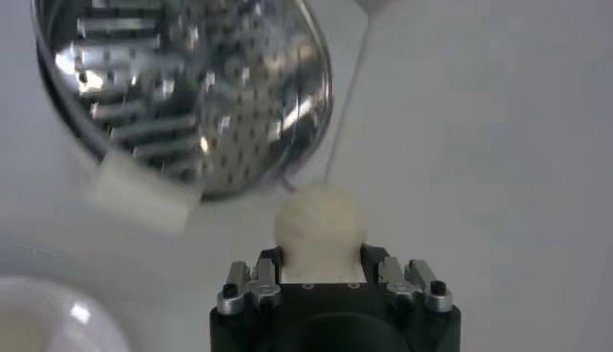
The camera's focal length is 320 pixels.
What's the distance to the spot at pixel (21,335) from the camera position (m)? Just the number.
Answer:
0.349
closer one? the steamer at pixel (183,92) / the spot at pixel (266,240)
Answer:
steamer at pixel (183,92)
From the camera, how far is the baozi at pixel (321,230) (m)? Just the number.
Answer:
0.223
